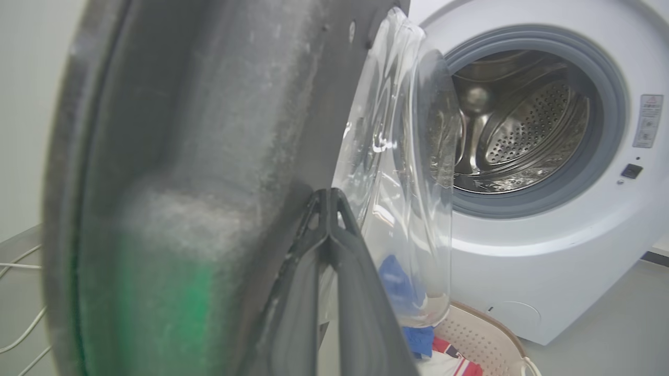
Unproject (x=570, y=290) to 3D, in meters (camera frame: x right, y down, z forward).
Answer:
(0.489, 0.224, 0.502)

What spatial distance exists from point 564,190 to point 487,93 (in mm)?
406

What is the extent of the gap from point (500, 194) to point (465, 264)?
0.569 ft

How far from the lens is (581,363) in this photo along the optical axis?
0.591 m

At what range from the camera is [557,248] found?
47.4 centimetres

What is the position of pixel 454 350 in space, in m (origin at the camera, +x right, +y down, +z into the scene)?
(0.251, 0.346, 0.513)

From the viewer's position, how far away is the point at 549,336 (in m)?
0.576

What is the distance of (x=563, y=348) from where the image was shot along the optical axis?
2.044ft

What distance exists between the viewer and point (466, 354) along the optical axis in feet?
1.770

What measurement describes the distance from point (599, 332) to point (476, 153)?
23.79 inches

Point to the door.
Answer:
(182,157)

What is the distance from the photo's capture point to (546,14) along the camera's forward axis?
341 mm

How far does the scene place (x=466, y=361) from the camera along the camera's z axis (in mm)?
469

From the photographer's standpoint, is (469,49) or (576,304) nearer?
(469,49)

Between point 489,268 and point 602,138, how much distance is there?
0.317 meters

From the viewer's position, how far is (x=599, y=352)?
61.6 centimetres

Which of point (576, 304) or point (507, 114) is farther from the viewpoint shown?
point (507, 114)

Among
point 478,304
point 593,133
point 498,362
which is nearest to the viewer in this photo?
point 593,133
